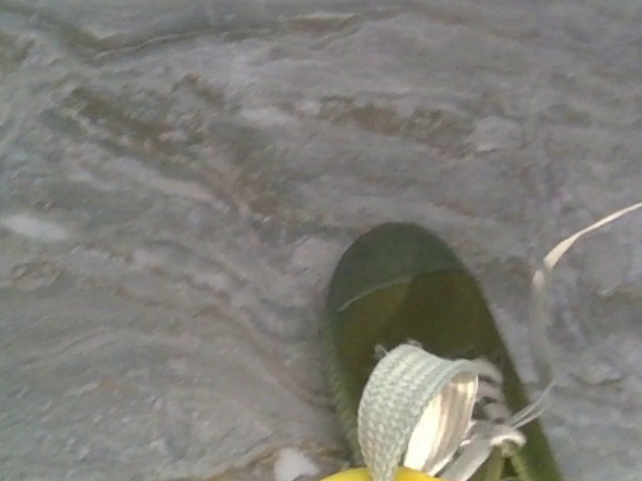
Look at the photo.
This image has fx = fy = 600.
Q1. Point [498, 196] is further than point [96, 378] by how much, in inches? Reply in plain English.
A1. About 5.3 in further away.

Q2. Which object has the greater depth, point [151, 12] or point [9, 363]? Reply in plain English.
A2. Point [151, 12].

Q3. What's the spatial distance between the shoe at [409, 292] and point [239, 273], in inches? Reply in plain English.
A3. That's roughly 3.7 in.

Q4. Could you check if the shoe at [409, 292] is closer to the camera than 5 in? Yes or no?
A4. no

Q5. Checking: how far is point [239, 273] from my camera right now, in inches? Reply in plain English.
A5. Estimated at 13.2 in.

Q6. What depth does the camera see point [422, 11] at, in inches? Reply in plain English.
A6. Close to 19.6 in.

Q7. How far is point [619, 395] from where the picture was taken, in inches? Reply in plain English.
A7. It's about 14.4 in away.

